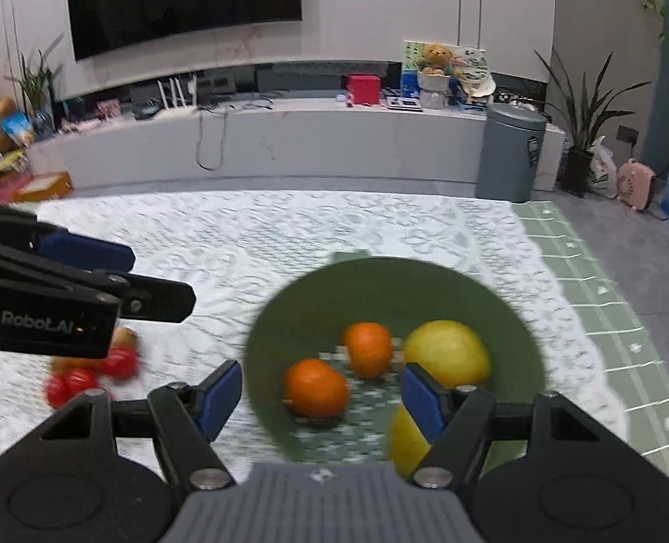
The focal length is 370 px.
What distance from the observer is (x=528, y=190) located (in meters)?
1.383

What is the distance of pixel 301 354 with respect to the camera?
0.976 ft

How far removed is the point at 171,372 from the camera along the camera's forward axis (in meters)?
0.310

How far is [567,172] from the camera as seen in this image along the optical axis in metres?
1.570

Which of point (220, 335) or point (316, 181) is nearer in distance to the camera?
point (220, 335)

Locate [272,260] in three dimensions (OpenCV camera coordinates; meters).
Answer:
(-0.074, -0.013, 0.446)

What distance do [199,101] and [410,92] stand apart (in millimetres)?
1015

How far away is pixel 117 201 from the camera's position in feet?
1.977

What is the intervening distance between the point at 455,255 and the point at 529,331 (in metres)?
0.223

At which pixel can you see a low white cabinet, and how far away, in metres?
(278, 141), 1.566 metres

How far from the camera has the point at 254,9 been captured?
1353mm

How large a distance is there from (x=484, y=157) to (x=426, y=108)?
0.345m

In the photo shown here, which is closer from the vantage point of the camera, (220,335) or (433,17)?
(220,335)

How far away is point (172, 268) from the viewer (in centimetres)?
43.7

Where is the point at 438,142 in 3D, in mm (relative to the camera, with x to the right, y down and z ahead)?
(447, -553, 1524)

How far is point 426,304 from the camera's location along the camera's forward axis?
1.000 feet

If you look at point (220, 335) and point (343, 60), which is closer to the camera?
point (220, 335)

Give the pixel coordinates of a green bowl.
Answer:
(394, 273)

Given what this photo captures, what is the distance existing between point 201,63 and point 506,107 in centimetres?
140.5

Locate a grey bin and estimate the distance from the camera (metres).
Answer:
(511, 151), 1.290 metres
